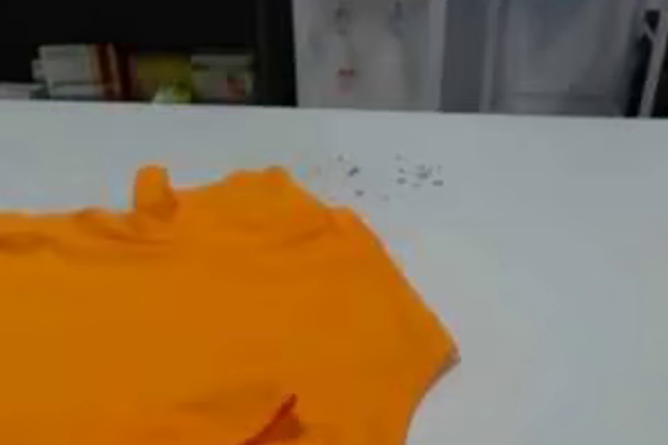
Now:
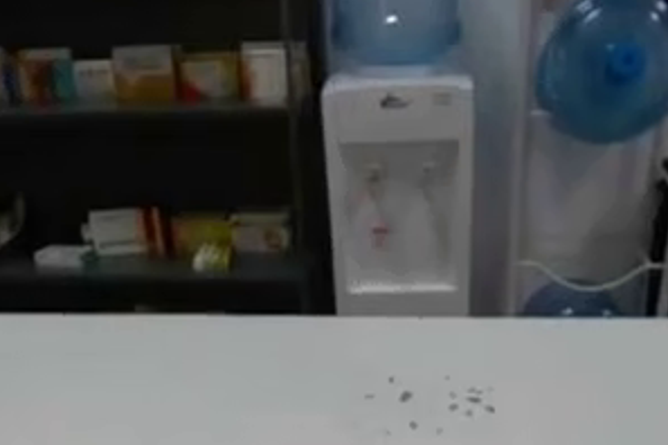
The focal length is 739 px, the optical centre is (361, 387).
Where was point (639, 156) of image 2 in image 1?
[623, 8]
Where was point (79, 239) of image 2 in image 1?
[30, 77]
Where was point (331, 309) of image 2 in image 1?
hidden
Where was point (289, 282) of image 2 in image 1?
hidden
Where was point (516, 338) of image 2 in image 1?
[472, 129]
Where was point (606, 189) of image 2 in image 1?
[584, 45]
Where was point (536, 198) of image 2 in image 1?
[512, 52]
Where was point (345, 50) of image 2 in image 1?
out of view
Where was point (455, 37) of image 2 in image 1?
out of view
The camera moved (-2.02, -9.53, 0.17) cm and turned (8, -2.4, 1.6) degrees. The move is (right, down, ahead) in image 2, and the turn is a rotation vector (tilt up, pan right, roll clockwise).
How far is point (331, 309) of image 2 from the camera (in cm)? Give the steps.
Same point in image 1: hidden, so can't triangulate
Estimated depth ≈ 190.6 cm
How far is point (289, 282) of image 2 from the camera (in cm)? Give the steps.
Same point in image 1: hidden, so can't triangulate
Estimated depth ≈ 172.6 cm
